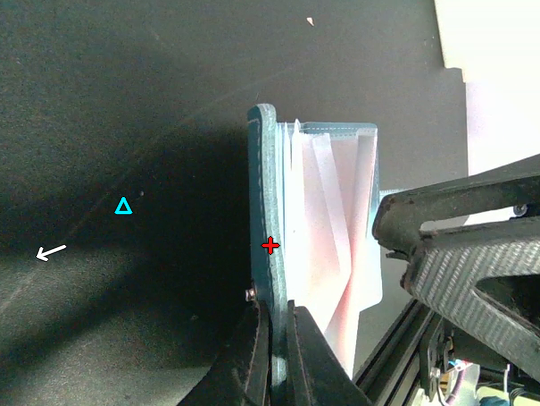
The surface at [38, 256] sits 3.4 in from the camera.
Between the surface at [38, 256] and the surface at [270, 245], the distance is 2.3 in.
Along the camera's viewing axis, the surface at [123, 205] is 4.1 in out.
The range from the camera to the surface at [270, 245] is 3.4 in.
